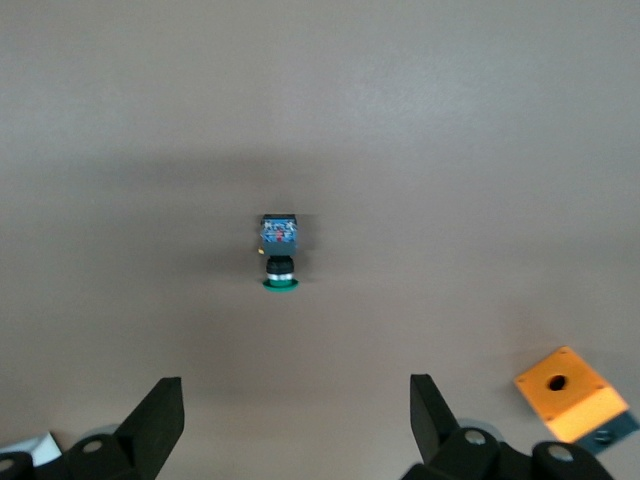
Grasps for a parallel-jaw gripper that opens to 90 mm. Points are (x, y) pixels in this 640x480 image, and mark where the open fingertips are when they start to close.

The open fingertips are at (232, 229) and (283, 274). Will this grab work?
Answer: No

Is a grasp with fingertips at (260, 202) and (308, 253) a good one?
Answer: Yes

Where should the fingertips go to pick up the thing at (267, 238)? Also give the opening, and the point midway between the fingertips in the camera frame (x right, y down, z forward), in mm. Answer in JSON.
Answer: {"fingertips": [[255, 232], [308, 232]], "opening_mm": 55, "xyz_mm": [-42, -10, 406]}

